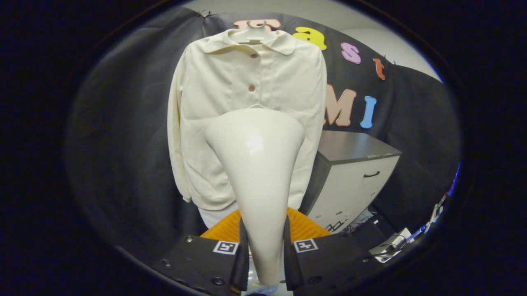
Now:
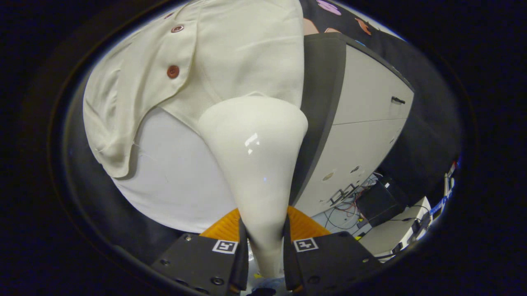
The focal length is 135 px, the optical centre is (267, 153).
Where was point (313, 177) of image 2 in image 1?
[309, 216]
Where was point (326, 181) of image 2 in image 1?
[317, 218]
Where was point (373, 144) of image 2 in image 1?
[349, 199]
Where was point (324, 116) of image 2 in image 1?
[315, 193]
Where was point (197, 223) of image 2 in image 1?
hidden
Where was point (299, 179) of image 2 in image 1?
hidden
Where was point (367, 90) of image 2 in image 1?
[339, 179]
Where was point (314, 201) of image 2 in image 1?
hidden
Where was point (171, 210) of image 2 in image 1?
hidden
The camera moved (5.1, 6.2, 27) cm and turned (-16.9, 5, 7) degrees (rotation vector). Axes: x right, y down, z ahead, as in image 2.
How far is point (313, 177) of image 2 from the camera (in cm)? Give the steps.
Match in image 1: (309, 216)
Lens distortion: too large to triangulate
Depth by eye ≈ 27.0 cm
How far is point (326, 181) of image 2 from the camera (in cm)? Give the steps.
Match in image 1: (317, 218)
Lens distortion: too large to triangulate
Depth by eye ≈ 32.0 cm
